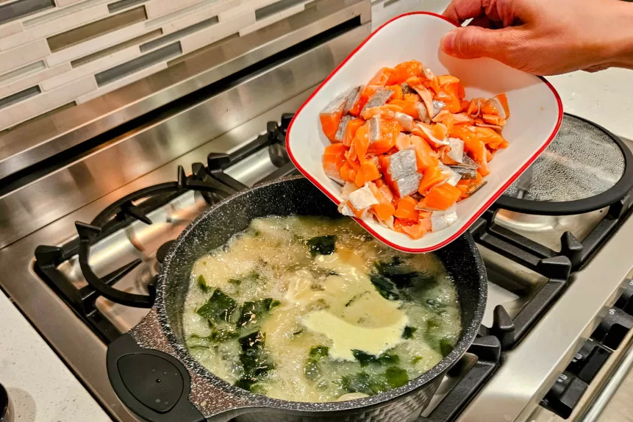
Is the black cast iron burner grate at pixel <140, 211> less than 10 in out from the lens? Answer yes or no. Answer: no
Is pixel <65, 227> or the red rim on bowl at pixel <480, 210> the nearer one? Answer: the red rim on bowl at pixel <480, 210>
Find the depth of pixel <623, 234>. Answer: 23.9 in
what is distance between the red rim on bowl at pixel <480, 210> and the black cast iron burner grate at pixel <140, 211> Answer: 12.7 in
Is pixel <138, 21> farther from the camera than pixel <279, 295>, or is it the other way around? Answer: pixel <138, 21>
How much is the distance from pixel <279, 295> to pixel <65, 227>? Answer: 9.8 in
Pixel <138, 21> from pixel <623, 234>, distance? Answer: 20.4 in
